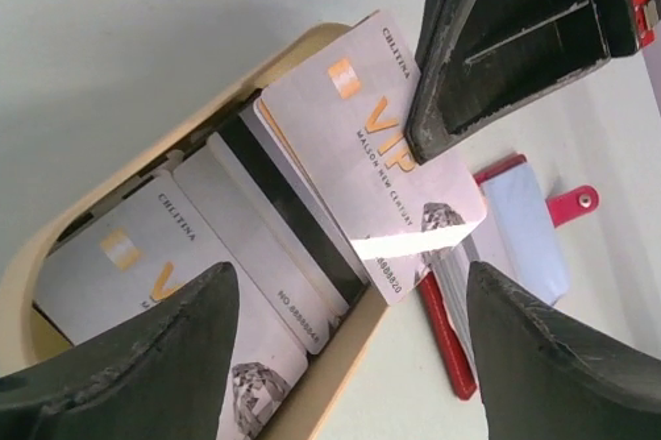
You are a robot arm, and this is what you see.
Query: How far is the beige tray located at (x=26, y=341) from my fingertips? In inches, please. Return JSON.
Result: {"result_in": 3.2}
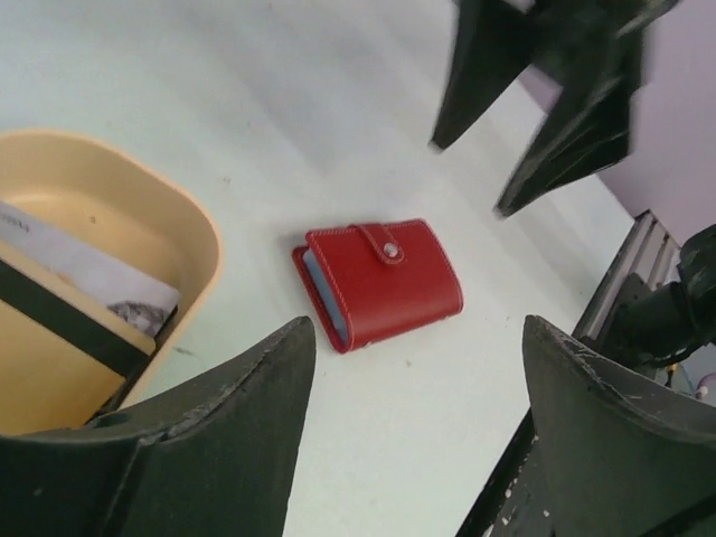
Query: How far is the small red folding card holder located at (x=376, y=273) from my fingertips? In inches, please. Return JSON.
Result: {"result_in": 6.1}
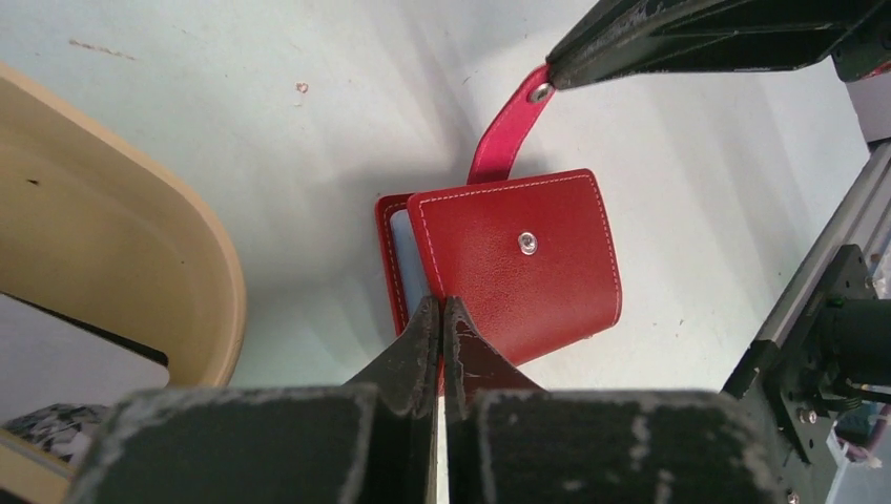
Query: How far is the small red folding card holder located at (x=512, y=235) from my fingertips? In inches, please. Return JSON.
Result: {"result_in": 1.6}
